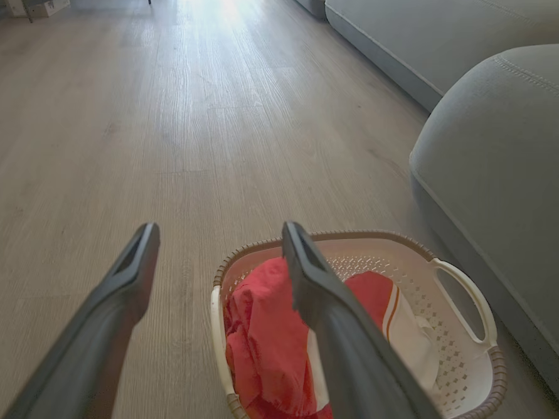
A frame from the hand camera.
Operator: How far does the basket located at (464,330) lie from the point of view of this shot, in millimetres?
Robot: About 392 mm.
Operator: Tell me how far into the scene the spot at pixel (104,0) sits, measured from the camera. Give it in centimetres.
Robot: 185.2 cm.
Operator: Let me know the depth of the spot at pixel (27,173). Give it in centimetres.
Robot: 67.4 cm from the camera.
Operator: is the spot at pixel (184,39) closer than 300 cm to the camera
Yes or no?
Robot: yes
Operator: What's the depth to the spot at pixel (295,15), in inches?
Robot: Roughly 68.8 in from the viewpoint.
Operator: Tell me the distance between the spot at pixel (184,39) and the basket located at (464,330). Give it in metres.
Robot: Best guess: 1.539 m.
